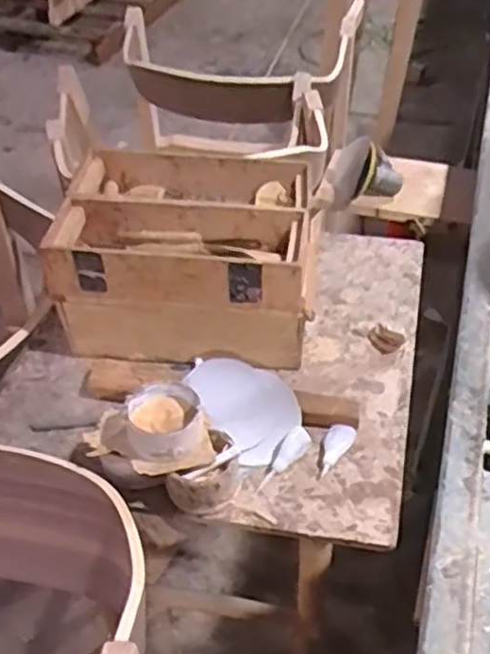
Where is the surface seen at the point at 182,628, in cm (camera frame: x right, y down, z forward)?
(-12.2, 58.6, 129.0)

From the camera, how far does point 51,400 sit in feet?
2.92

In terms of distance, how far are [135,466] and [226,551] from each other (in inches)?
29.55

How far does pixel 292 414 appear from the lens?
0.82 metres

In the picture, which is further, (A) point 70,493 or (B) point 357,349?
(B) point 357,349

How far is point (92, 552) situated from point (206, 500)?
0.471ft

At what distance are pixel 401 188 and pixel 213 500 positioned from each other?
0.86 m

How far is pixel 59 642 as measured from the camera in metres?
1.34

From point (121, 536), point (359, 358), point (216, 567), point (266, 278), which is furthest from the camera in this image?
point (216, 567)

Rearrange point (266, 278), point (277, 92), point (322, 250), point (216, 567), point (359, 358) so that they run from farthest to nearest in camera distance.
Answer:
1. point (277, 92)
2. point (216, 567)
3. point (322, 250)
4. point (359, 358)
5. point (266, 278)

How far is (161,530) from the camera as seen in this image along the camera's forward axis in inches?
53.16

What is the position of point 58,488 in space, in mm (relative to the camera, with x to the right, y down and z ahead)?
(-205, 177, 752)

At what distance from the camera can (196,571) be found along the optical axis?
1364 mm

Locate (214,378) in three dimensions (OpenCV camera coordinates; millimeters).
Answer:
(-37, 65, 856)

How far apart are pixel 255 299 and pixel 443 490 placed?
0.31 m

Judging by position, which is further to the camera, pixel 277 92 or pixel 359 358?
pixel 277 92

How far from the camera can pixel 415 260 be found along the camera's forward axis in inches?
42.33

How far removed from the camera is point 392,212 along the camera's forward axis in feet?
4.40

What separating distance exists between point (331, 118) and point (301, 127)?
29.7 cm

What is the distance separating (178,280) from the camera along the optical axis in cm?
83.4

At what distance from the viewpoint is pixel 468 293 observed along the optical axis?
98.8 cm

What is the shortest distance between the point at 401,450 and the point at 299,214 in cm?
31.4

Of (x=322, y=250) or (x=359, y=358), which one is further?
(x=322, y=250)
